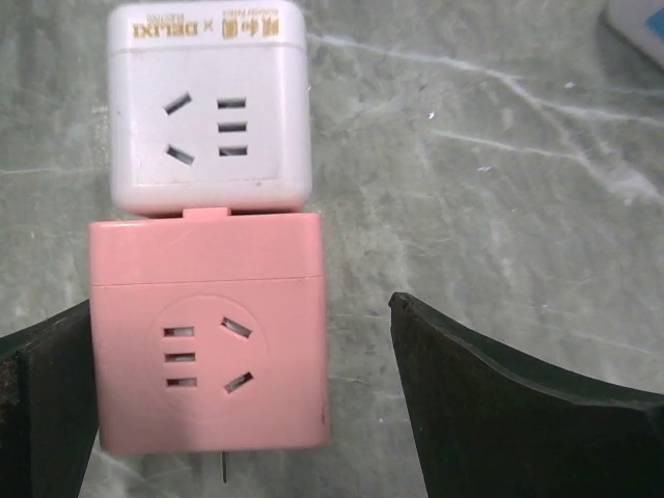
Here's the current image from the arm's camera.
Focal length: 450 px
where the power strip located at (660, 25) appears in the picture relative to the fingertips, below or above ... above
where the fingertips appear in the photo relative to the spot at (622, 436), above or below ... above
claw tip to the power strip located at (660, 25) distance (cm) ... 18.2
